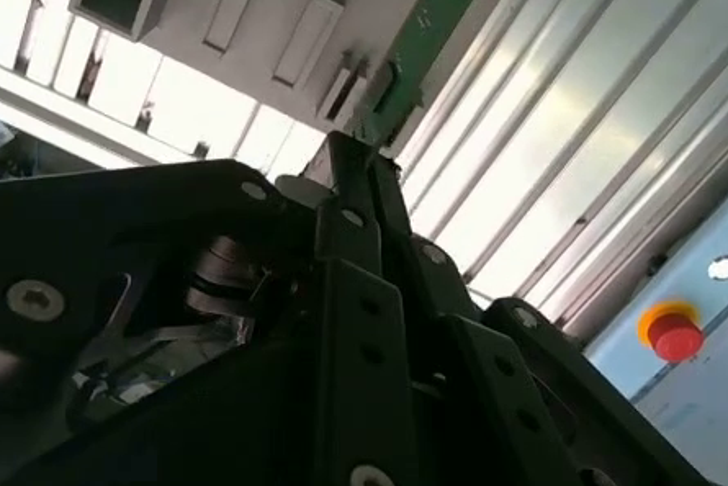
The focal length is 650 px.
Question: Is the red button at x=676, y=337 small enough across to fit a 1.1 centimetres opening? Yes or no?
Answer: No

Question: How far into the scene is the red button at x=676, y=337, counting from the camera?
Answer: Approximately 0.387 metres

